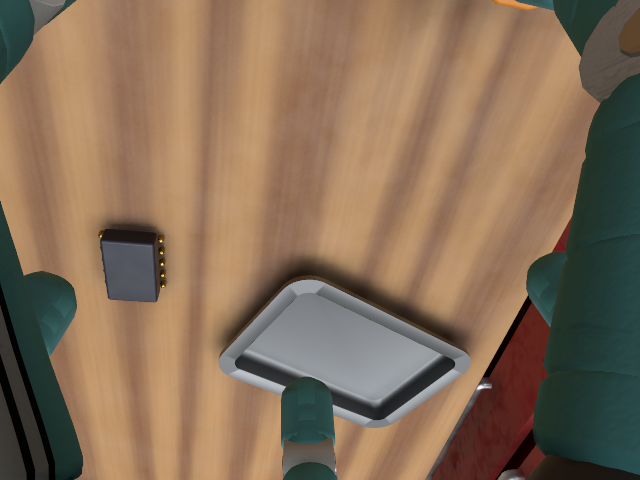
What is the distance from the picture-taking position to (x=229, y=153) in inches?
12.10

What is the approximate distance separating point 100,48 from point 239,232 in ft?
0.433

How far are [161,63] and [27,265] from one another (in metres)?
0.174

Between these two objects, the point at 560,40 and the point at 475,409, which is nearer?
the point at 560,40

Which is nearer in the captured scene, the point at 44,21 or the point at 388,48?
the point at 44,21

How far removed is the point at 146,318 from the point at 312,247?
0.447 feet

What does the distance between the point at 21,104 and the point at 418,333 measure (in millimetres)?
287

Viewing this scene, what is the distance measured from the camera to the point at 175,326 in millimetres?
398

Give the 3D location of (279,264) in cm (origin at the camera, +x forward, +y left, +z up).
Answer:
(36.4, 2.7, -1.7)

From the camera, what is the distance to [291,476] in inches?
6.46

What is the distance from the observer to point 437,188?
0.331 meters

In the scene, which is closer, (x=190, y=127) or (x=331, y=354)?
(x=190, y=127)

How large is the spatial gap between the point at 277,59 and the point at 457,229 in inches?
6.32

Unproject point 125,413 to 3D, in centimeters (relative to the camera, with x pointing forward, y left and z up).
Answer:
(46.5, 16.8, -15.0)

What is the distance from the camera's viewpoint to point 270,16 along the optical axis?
0.854 feet

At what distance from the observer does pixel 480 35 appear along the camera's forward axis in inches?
10.69

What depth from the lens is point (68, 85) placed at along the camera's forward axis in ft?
0.909

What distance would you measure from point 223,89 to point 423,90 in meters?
0.106

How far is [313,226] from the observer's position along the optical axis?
0.344m

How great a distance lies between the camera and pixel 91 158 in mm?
305

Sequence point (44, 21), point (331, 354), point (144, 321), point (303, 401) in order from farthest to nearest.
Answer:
point (331, 354), point (144, 321), point (303, 401), point (44, 21)

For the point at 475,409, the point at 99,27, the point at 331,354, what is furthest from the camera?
the point at 475,409

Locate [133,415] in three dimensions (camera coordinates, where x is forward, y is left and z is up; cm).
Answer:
(46.8, 16.2, -15.2)
